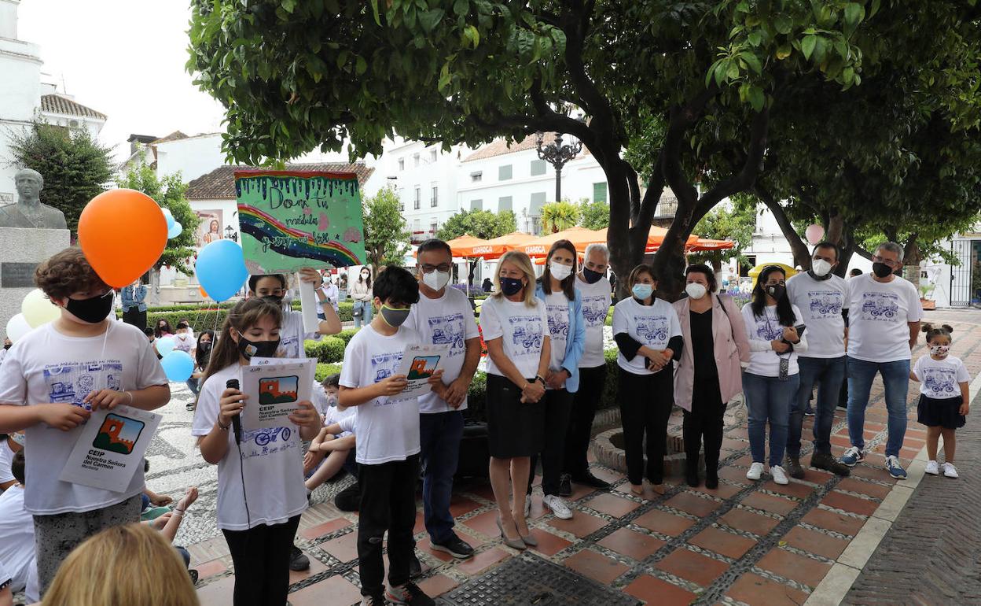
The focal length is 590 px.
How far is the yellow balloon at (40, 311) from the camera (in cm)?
435.2
